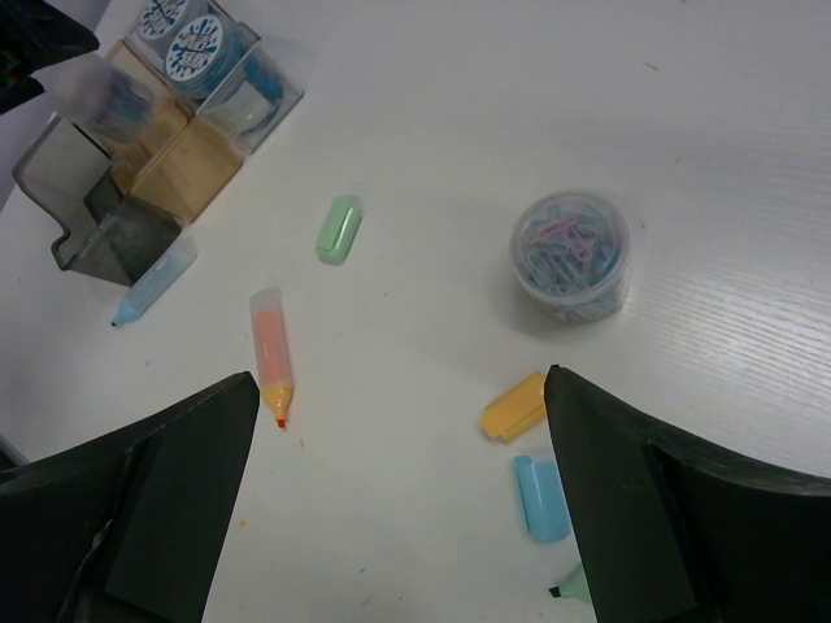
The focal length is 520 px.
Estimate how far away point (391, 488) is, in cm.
31.6
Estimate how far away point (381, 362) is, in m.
0.341
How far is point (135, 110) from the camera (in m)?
0.404
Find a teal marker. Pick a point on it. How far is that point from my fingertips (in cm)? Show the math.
Where the fingertips would meet: pixel (399, 382), depth ≈ 14.9 cm
Teal marker: pixel (179, 256), depth ≈ 44.0 cm
Ahead = object depth − fingertip depth = 44.0 − 14.9 = 29.1 cm
Right of the fingertips ≈ -20.0 cm
Down from the fingertips ≈ -7.0 cm
Total distance = √(ahead² + right² + down²) = √(29.1² + (-20.0)² + (-7.0)²) = 36.0 cm
